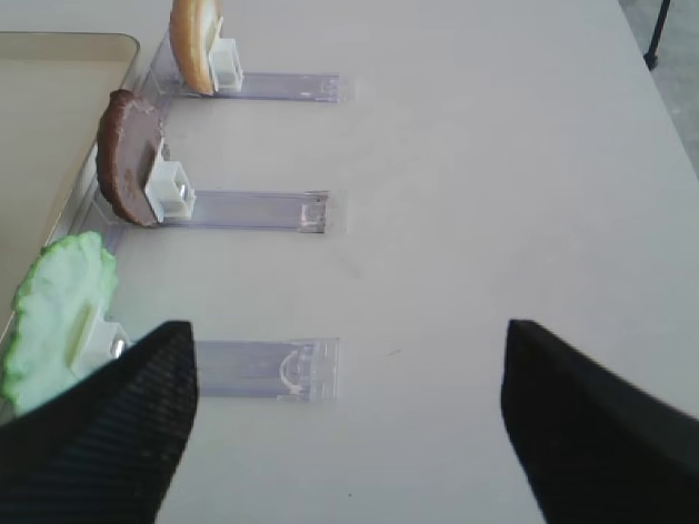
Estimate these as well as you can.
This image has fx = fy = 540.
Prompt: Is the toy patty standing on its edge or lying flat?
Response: Standing on its edge

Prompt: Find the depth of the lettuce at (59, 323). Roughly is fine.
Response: 273 mm

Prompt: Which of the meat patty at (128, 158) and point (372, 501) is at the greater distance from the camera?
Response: The meat patty at (128, 158)

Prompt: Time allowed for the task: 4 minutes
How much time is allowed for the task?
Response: The time allowed for the task is 4 minutes.

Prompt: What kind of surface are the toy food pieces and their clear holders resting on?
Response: A plain, light grey tabletop

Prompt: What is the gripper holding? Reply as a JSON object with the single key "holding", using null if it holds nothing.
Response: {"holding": null}

